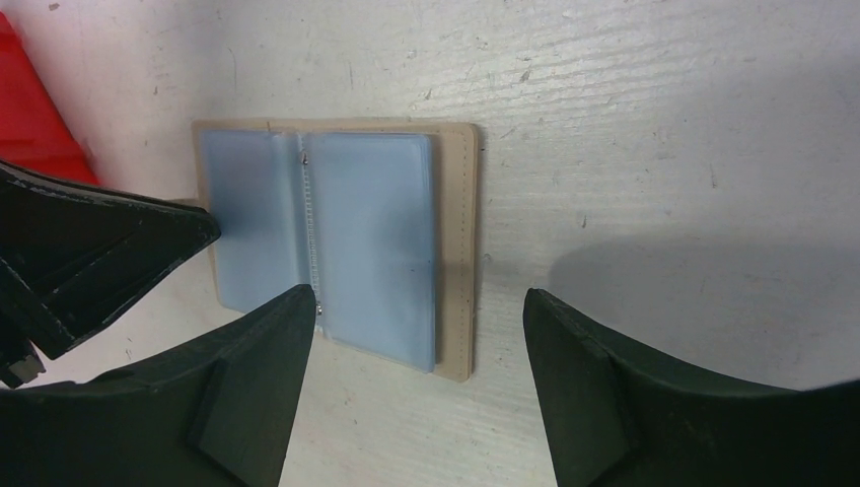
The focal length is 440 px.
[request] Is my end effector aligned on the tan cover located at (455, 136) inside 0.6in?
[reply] no
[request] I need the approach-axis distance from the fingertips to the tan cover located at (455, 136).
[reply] 1.9in
